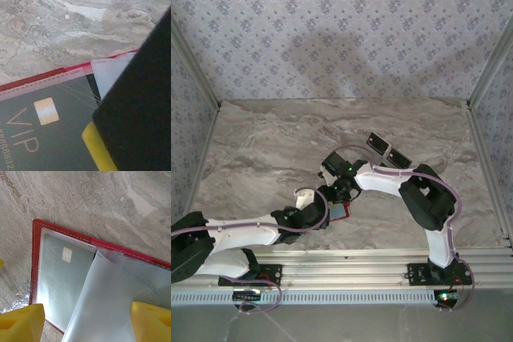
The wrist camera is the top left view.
distance from camera to point (9, 160):
11.5 centimetres
distance from camera to point (67, 111):
12.5 centimetres
distance from camera to point (28, 106):
12.3 centimetres
distance from camera to point (35, 135):
12.0 centimetres
distance from camera to point (62, 122):
12.3 centimetres
